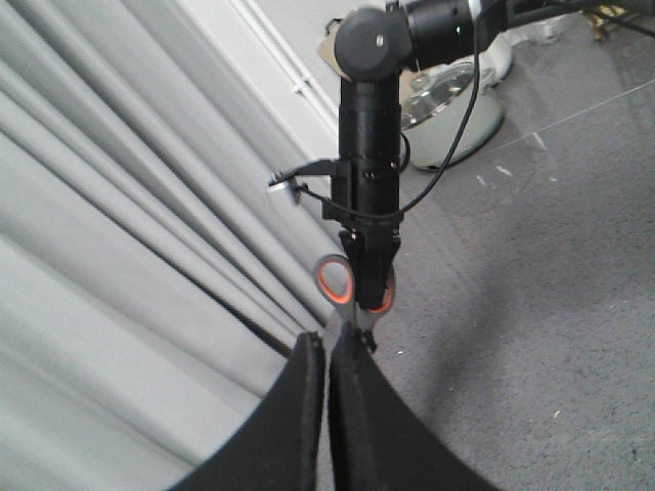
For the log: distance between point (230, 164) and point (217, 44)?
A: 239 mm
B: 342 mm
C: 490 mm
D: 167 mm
A
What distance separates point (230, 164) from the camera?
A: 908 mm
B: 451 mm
A
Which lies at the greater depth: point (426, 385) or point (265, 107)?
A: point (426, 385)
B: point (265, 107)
B
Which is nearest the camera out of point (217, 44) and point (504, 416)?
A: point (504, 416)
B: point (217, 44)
A
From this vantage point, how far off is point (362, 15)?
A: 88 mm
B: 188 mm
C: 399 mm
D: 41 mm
C
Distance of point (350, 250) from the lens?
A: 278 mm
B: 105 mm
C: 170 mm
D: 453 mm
D
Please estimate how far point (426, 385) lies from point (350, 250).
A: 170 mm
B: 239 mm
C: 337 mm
C
